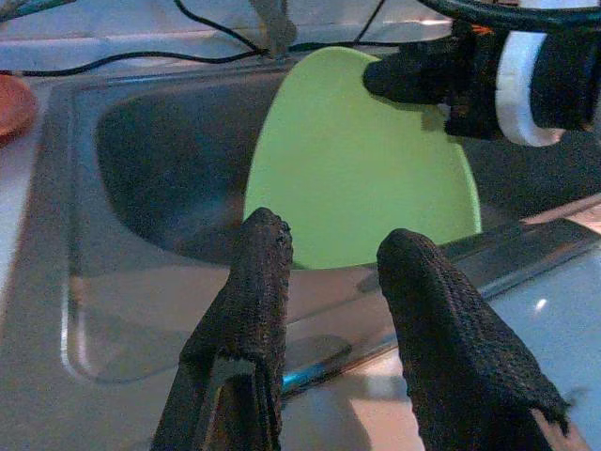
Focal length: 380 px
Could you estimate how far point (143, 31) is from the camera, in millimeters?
446 mm.
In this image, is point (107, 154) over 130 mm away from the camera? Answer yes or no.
Yes.
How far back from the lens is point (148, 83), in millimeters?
403 mm.
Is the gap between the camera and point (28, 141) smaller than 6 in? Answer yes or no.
No.
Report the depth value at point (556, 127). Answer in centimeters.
16.3 cm.
